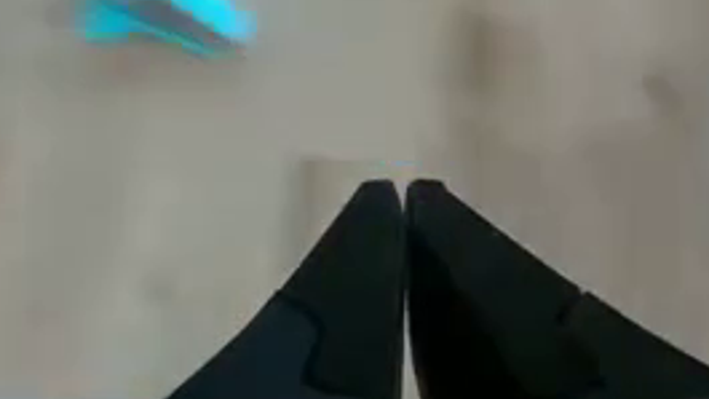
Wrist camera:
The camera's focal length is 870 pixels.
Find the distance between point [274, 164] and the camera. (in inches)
around 10.8 inches

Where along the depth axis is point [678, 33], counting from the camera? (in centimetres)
around 32.2 centimetres

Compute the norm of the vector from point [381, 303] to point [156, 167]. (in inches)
around 8.0 inches

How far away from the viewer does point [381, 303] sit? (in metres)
around 0.075 metres

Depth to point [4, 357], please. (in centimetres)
around 24.1 centimetres

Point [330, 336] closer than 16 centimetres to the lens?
yes

